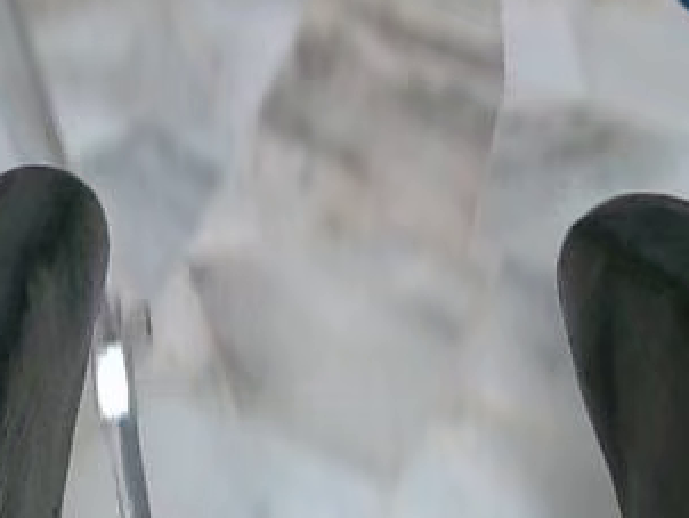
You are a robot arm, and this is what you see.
pixel x=231, y=363 vs pixel x=614, y=436 farther: pixel x=231, y=363
distance from camera to pixel x=131, y=154 (centimeters): 109.5
foreground pick, pixel x=304, y=49 vs pixel x=635, y=247: pixel x=635, y=247
distance from pixel x=304, y=49 to pixel x=614, y=436 (centimeters): 119.9
pixel x=233, y=163 z distance from camera (centimeters): 110.2
camera range to pixel x=674, y=174 (centimeters): 116.0
